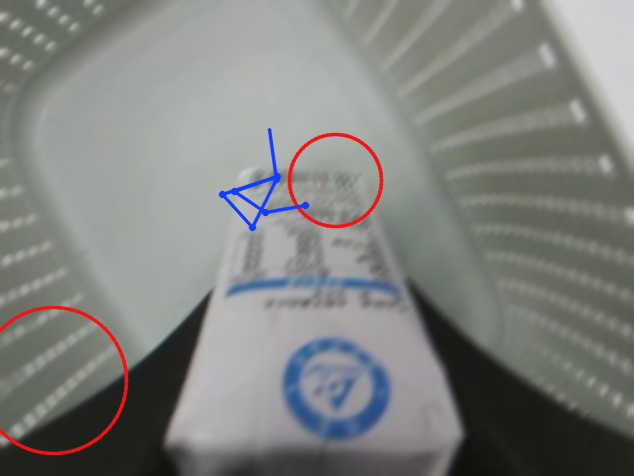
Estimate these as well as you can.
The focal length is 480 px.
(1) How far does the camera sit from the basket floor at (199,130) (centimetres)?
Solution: 16.5
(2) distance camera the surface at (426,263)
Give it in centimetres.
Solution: 17.3
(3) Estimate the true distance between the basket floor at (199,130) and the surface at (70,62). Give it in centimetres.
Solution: 4.8
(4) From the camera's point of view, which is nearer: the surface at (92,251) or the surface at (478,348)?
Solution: surface at (478,348)
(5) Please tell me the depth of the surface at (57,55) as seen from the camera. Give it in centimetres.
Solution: 16.3
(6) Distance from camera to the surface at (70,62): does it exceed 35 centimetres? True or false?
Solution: false
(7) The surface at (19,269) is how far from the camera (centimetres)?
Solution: 15.4
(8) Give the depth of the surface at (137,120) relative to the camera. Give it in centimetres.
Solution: 16.6
